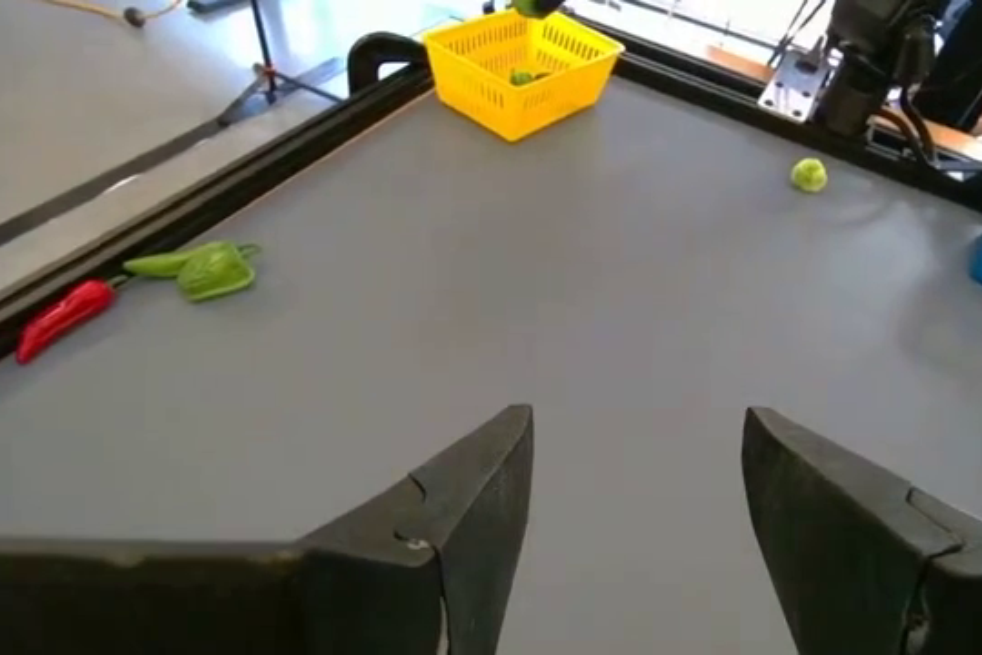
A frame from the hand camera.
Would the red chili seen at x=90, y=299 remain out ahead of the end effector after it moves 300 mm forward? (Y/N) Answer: N
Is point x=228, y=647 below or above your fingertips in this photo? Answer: below
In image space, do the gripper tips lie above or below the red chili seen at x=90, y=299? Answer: below
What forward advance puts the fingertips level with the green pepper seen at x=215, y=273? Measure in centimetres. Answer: 22.6 cm
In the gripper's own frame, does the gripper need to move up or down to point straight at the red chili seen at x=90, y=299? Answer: down
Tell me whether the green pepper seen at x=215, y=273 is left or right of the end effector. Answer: left
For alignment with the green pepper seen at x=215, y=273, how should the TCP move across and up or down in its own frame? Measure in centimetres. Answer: left 21.3 cm; down 2.6 cm
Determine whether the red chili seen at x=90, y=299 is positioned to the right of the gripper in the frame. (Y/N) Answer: N
